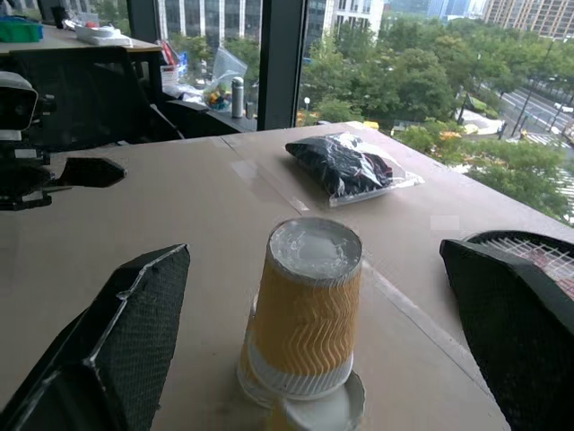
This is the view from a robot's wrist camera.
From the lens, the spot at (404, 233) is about 19.3 inches away.
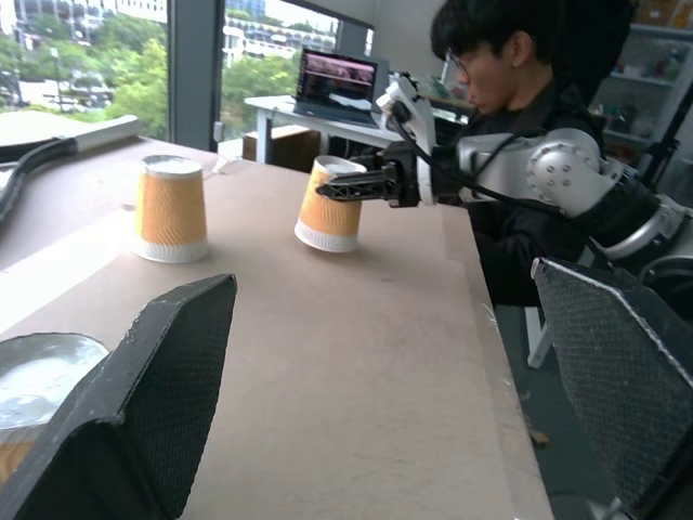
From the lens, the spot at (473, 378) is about 12.8 inches away.
